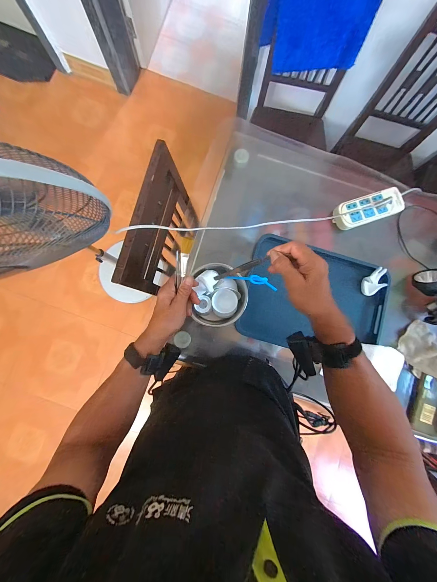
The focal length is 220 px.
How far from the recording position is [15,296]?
1327 millimetres

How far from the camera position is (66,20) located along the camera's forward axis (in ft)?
4.159

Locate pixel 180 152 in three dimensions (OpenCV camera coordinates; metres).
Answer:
(-0.250, -0.923, 1.475)

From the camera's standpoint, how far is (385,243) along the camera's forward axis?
689 millimetres

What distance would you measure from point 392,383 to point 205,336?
56.2cm

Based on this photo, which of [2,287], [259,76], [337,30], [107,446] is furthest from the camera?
[2,287]

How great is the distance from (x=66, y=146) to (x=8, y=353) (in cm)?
128.6

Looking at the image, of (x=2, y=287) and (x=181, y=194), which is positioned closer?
(x=181, y=194)

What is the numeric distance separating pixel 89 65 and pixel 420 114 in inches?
75.58

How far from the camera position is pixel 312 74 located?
0.956 m

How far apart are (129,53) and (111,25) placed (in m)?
0.184

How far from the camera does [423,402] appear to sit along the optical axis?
621 millimetres

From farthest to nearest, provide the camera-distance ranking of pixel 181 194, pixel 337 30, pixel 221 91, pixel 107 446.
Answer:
pixel 221 91
pixel 337 30
pixel 181 194
pixel 107 446

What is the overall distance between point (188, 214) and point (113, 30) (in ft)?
4.491

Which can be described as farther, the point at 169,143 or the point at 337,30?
the point at 169,143

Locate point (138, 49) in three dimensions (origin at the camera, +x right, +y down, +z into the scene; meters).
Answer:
(-0.507, -1.537, 1.409)

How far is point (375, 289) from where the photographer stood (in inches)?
24.55

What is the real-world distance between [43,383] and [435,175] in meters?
2.457

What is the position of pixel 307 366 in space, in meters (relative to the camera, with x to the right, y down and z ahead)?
(0.144, 0.123, 0.361)

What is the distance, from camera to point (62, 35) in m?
1.318

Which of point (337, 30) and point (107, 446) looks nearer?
point (107, 446)

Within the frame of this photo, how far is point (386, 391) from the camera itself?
1.041 ft

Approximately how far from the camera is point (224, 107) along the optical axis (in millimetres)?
1678
